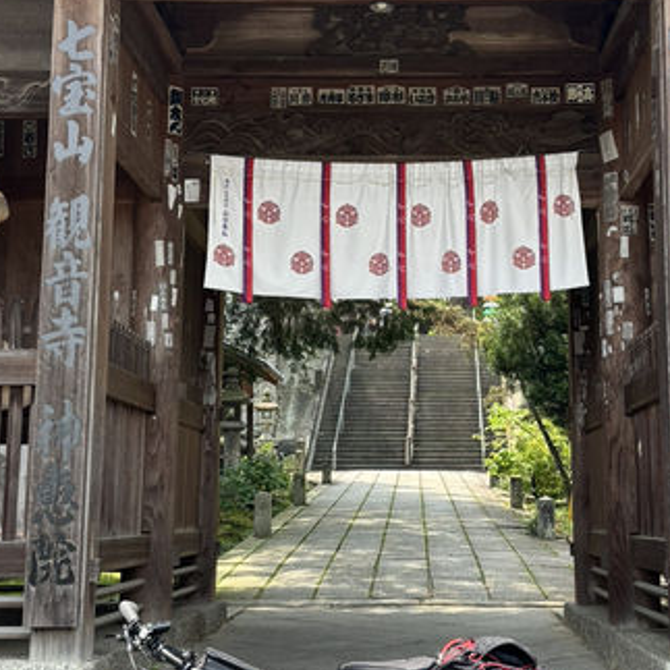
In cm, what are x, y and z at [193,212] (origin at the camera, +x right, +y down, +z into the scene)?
(-113, -98, 918)

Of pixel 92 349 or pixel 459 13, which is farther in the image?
pixel 459 13

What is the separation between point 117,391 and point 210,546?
3.08 metres

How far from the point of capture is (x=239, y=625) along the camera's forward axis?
9832 mm

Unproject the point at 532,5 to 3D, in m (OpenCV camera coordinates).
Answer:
(1.51, -2.52, 8.59)

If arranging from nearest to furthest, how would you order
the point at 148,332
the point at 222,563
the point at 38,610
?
the point at 38,610 → the point at 148,332 → the point at 222,563

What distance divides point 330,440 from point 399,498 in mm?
9213

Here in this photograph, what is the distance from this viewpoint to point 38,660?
6.11 m

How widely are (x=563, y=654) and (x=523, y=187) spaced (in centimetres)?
351

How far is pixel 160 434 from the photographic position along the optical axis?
327 inches

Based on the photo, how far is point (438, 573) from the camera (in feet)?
46.0

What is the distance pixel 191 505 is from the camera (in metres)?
9.44

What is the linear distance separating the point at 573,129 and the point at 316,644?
4.50m

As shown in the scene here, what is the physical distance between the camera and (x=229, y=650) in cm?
849

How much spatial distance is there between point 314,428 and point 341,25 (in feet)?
86.8

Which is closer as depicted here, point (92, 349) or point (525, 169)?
point (92, 349)

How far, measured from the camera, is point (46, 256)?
21.1ft

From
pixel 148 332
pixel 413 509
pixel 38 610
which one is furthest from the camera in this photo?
pixel 413 509

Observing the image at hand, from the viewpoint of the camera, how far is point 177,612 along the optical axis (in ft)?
28.7

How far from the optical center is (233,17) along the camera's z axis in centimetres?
880

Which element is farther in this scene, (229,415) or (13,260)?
(229,415)

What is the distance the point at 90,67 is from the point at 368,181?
9.40 feet

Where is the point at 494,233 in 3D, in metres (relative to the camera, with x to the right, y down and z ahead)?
(1.24, -0.79, 8.75)
